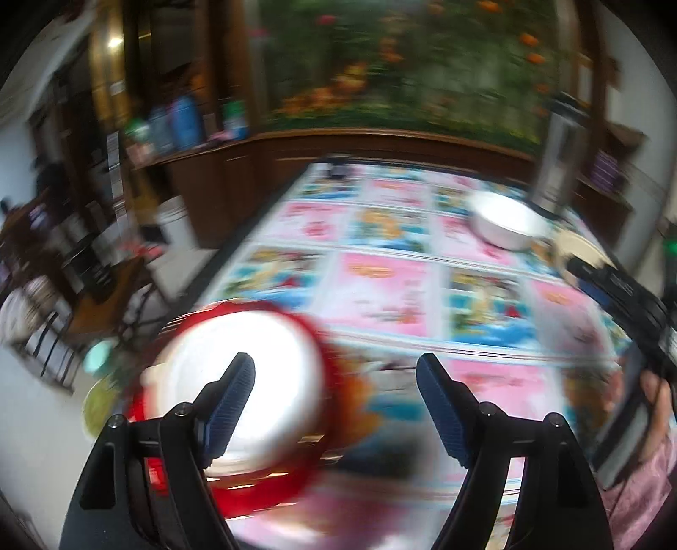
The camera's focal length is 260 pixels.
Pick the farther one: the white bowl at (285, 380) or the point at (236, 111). point at (236, 111)
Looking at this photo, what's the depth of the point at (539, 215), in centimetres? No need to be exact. 46
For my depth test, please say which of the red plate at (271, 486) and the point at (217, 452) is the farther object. red plate at (271, 486)
